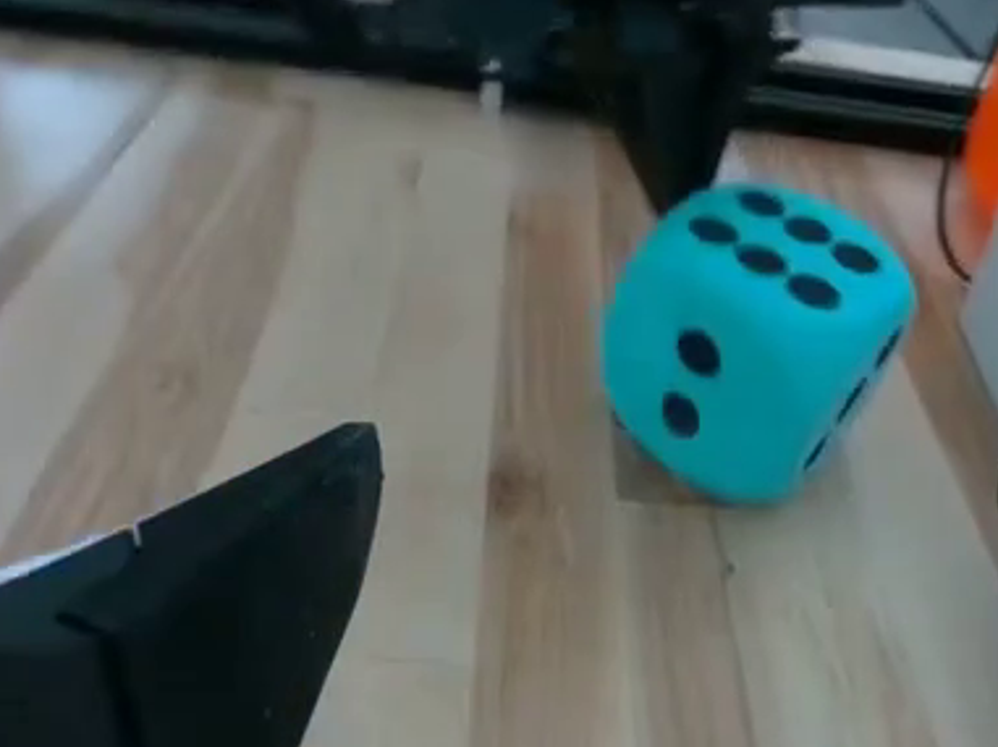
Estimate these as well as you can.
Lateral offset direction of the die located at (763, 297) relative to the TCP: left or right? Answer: right
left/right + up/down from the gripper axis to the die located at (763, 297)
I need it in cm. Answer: right: 3.1 centimetres; down: 2.6 centimetres
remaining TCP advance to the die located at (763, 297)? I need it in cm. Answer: 13.8 centimetres
